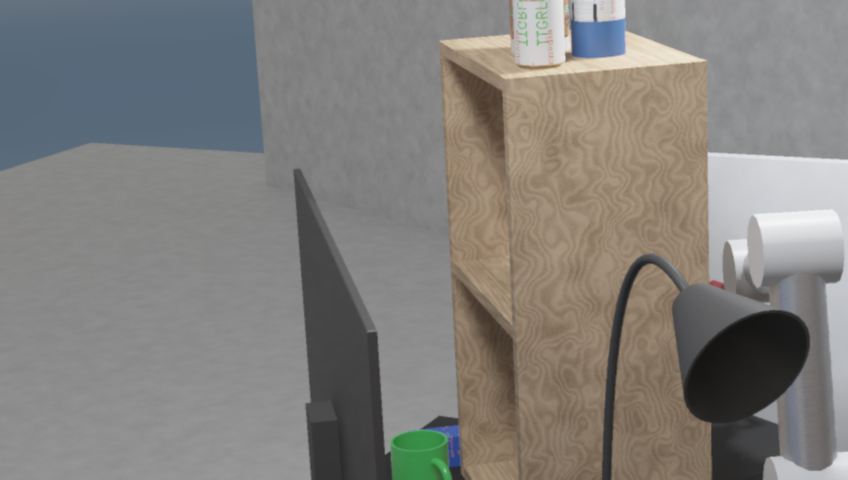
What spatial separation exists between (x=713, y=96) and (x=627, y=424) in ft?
10.455

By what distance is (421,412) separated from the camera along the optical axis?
14.441 ft

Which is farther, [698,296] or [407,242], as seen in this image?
[407,242]

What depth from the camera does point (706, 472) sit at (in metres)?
1.913

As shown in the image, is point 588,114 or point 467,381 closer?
point 588,114

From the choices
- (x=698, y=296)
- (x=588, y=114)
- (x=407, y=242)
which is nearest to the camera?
(x=698, y=296)

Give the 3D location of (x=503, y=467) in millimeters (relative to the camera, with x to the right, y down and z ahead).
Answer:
(100, 287, 2158)

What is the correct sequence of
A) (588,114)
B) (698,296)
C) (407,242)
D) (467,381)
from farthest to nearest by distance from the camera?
1. (407,242)
2. (467,381)
3. (588,114)
4. (698,296)

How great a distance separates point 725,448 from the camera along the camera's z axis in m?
2.218

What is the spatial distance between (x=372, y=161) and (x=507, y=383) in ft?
14.121

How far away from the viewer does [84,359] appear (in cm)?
497.3

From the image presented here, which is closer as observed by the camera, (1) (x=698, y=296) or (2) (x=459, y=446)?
(1) (x=698, y=296)

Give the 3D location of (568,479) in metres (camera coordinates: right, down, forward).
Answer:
(0.159, 0.263, 1.878)

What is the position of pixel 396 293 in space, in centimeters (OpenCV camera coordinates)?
(-8.8, 17.1, 545.6)

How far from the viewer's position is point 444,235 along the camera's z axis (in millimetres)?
6131

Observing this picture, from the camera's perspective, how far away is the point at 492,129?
206.9cm

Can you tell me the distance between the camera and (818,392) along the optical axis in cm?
176.4

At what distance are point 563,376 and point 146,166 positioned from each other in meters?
5.915

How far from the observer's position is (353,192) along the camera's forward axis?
21.543ft

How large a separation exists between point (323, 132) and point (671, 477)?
15.891 feet

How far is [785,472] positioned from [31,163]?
252.82 inches

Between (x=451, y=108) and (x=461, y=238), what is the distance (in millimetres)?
162

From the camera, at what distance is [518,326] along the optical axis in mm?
1822
